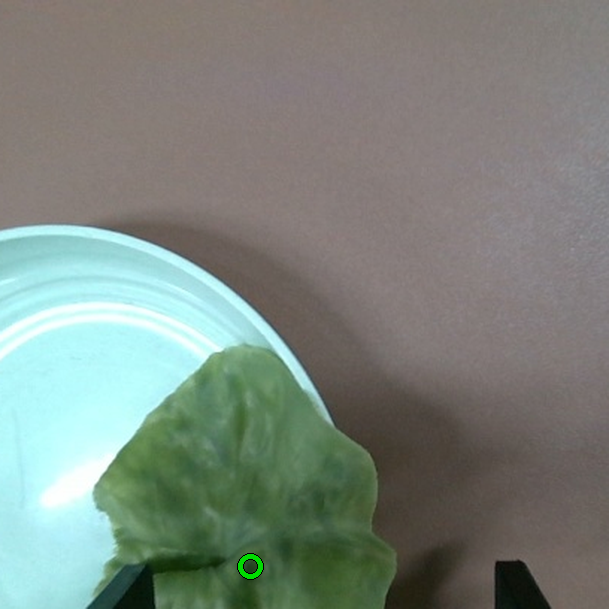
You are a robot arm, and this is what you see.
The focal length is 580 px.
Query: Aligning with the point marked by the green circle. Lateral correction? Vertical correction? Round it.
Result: Left 2 cm; up 0 cm
